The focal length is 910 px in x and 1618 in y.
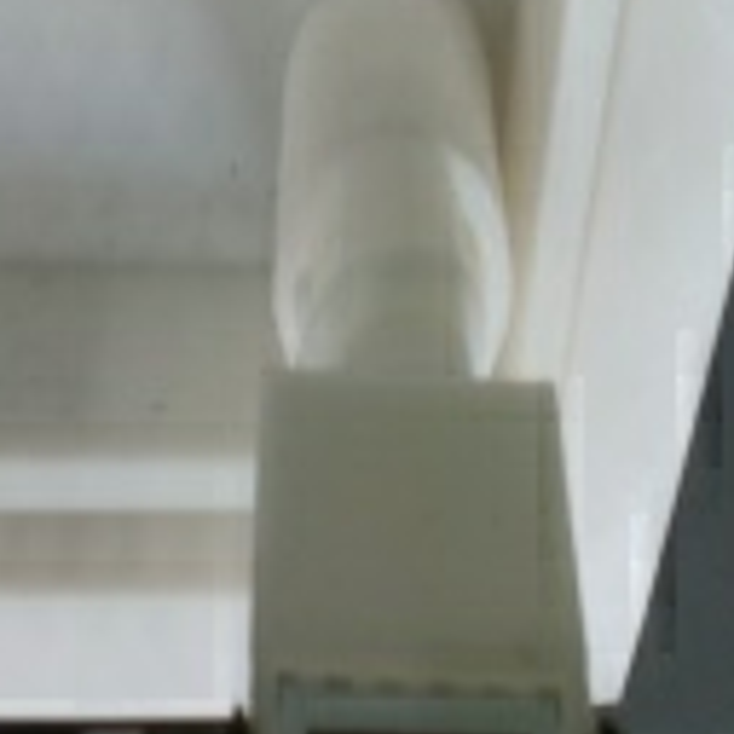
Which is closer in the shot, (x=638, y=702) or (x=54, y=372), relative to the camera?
(x=54, y=372)

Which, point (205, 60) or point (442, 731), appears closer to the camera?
point (442, 731)

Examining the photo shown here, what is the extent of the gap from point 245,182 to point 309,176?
0.061 metres

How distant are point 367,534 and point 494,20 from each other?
8.3cm

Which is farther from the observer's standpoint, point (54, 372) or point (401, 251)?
point (54, 372)

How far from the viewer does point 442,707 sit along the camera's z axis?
0.253 ft

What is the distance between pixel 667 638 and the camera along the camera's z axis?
0.208 m

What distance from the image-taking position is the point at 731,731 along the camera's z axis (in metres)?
0.223

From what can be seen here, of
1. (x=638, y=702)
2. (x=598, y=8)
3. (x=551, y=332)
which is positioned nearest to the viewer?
(x=598, y=8)

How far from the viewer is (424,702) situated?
77 mm

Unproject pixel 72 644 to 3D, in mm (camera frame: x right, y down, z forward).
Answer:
(-50, 26, 155)

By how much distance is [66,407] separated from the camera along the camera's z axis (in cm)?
15.1

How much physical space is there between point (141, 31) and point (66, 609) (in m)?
0.055

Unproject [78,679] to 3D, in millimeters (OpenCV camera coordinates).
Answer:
(-50, 30, 159)

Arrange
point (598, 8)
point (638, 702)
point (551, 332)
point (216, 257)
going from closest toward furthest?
point (598, 8) → point (551, 332) → point (216, 257) → point (638, 702)

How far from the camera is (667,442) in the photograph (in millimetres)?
149

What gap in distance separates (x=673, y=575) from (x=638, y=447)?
0.190ft

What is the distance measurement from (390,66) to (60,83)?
2.59 inches

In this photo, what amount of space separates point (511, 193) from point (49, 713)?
95 millimetres

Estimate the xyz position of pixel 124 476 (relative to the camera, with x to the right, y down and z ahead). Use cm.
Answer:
(-4.0, 1.0, 15.1)

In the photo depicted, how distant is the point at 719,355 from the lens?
0.174 meters

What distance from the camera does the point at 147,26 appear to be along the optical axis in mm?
148

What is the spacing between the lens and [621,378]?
0.468 ft
